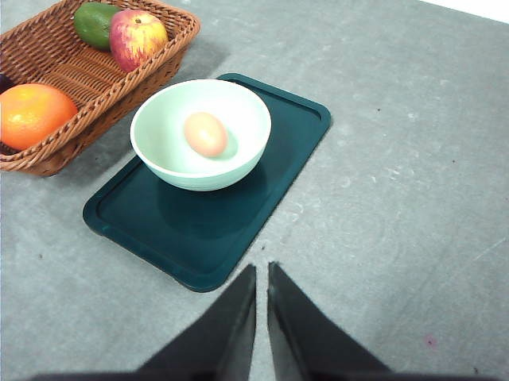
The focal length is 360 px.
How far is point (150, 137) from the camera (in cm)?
35.8
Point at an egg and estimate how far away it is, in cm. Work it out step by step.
Pixel: (205, 134)
Opposite edges: (188, 116), (222, 151)
Size in the image = sqrt((222 - 188)^2 + (151 - 116)^2) = 49 px
Real size ≈ 5.4 cm
Distance = focal length * real size / size in the image = 360 * 5.4 / 49 = 39.7 cm
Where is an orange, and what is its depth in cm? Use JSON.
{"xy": [36, 109], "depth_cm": 35.6}
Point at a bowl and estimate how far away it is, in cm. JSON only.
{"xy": [157, 139], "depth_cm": 36.7}
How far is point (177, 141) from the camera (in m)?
0.389
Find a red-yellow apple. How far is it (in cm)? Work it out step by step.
Pixel: (138, 35)
Opposite edges: (111, 51), (155, 17)
Size in the image = sqrt((155 - 111)^2 + (51 - 17)^2) = 56 px
Real size ≈ 6.6 cm
Distance = focal length * real size / size in the image = 360 * 6.6 / 56 = 42.4 cm
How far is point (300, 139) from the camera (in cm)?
41.8
